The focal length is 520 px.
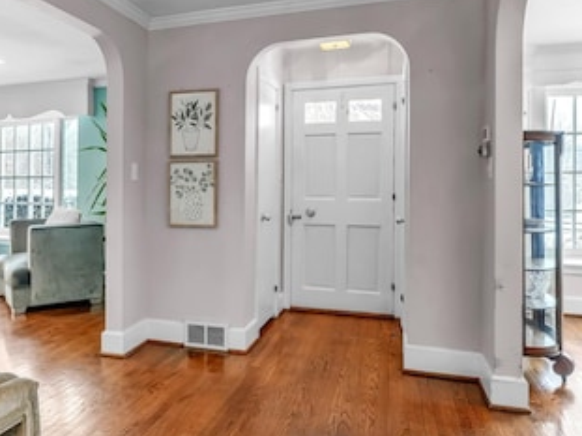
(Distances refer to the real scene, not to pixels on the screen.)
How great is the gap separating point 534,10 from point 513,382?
9.29 ft

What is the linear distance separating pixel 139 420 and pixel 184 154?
74.2 inches

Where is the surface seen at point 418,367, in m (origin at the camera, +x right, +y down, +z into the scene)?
(0.77, 0.94, 3.63)

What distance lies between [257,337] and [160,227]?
1.15m

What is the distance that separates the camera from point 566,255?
18.2 ft

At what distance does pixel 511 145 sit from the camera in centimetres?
299

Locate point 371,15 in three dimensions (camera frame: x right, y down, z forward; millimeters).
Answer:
(517, -1366, 3508)

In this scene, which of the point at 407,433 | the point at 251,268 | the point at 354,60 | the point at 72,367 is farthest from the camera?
the point at 354,60

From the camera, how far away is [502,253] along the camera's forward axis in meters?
3.09

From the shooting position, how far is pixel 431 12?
11.3 feet

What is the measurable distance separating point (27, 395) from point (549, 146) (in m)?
3.44

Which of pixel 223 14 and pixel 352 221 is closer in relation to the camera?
pixel 223 14

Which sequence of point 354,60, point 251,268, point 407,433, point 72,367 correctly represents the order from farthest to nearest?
point 354,60 → point 251,268 → point 72,367 → point 407,433

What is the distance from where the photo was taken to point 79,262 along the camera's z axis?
488 cm

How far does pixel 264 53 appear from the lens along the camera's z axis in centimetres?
374

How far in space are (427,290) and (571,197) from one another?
272 cm

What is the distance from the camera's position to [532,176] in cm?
367

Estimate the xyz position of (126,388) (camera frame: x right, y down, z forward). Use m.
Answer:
(-1.00, 1.01, 3.08)

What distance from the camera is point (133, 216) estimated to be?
146 inches

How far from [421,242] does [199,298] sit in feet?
5.29

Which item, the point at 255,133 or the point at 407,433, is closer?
the point at 407,433

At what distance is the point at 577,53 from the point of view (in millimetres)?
5294
